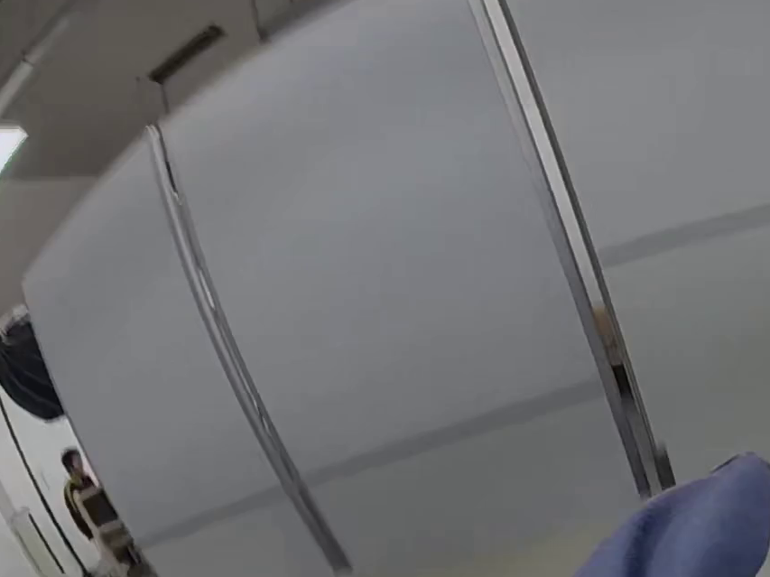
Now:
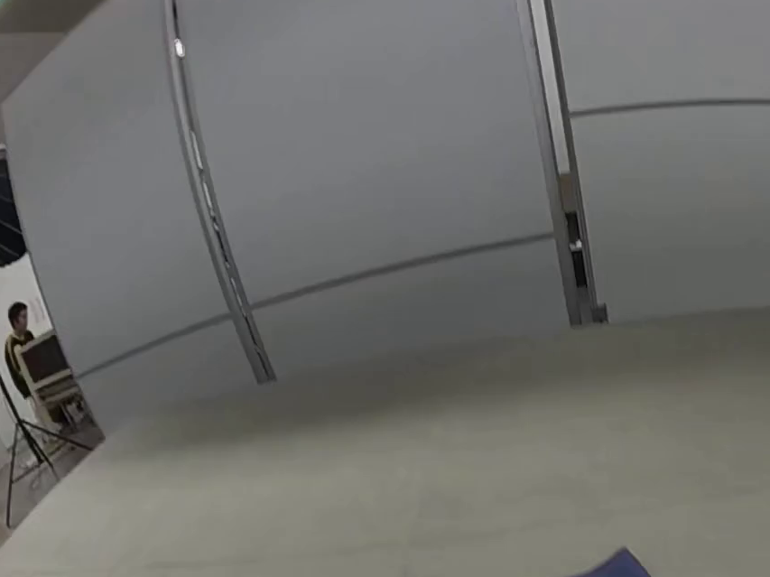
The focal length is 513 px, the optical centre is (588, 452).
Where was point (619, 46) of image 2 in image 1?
[634, 174]
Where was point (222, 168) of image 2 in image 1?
[251, 346]
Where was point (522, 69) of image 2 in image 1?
[539, 215]
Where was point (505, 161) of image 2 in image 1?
[539, 315]
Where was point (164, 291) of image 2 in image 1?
[213, 468]
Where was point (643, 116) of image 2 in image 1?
[672, 246]
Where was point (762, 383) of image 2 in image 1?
out of view
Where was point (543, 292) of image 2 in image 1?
[598, 442]
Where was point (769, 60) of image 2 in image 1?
out of view
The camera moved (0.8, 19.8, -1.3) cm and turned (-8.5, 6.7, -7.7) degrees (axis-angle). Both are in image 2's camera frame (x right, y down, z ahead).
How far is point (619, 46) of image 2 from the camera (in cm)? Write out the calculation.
In image 1: (634, 174)
Lens distortion: too large to triangulate
Depth ≈ 97.8 cm
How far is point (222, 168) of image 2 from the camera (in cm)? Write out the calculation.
In image 1: (251, 346)
Lens distortion: too large to triangulate
Depth ≈ 104.7 cm
